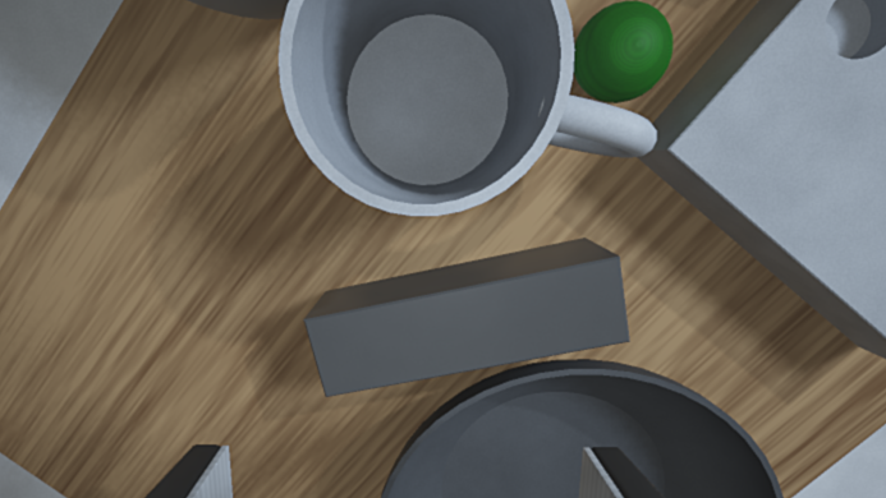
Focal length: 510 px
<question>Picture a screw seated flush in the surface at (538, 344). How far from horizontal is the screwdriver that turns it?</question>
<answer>90°</answer>
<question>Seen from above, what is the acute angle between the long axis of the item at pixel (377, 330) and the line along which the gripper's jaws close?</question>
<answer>13°</answer>
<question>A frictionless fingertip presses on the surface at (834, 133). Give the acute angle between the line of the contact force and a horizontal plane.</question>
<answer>90°</answer>
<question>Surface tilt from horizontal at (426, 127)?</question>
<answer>0°</answer>
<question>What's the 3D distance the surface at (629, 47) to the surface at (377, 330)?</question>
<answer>0.129 m</answer>
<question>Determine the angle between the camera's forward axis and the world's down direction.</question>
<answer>10°</answer>
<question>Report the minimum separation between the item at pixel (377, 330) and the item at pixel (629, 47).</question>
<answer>0.053 m</answer>
